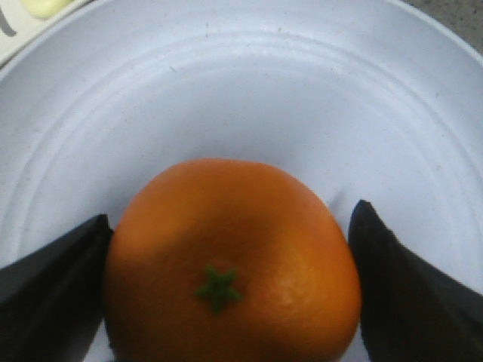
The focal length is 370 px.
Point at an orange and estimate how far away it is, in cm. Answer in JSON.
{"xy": [230, 267], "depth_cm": 8.0}
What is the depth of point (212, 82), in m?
0.168
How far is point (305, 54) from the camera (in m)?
0.165
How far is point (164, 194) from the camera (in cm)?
9.3
